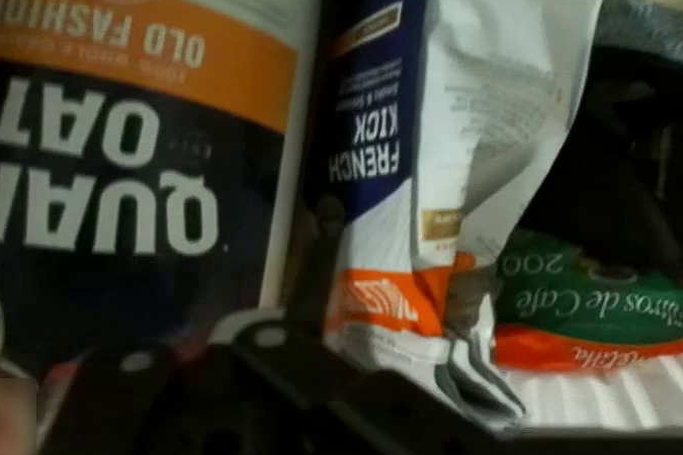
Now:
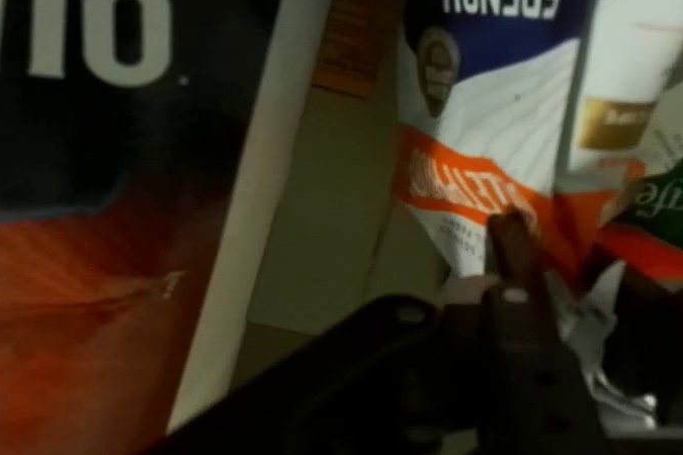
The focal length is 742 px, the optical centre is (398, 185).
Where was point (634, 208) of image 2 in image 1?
[518, 311]
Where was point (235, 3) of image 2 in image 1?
[251, 196]
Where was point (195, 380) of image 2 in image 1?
out of view
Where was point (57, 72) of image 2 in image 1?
[151, 250]
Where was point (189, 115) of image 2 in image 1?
[229, 271]
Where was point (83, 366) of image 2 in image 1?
out of view
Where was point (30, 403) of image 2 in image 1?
out of view
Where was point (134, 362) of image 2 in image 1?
out of view
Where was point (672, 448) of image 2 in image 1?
on the gripper
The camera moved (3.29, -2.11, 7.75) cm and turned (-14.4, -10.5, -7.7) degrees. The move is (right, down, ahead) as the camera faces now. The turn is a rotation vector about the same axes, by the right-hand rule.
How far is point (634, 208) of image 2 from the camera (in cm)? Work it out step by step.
In image 1: (518, 311)
Lens distortion: small
Without the rotation = (518, 311) rotated by (14.4, 10.5, 7.7) degrees = (655, 150)
Shift in y = 150 - 208 = -58 px
Pixels from centre = 150 - 185 = -35 px
Depth = (focal length · move down - pixels from centre · move ahead) / shift = (742 · (-2.11) - (-35) · 7.75) / (-58) = (-1565.62 - (-271.25)) / (-58) = -1294.37 / (-58) = 22.3 cm
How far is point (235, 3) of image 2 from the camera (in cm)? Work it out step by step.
In image 1: (251, 196)
Lens distortion: small
Without the rotation = (251, 196) rotated by (14.4, 10.5, 7.7) degrees = (399, -3)
Shift in x = 399 - 235 = 164 px
Pixels from centre = 399 - 398 = 1 px
Depth = (focal length · move right - pixels from centre · move ahead) / shift = (742 · 3.29 - 1 · 7.75) / 164 = (2441.18 - 7.75) / 164 = 2433.43 / 164 = 14.8 cm
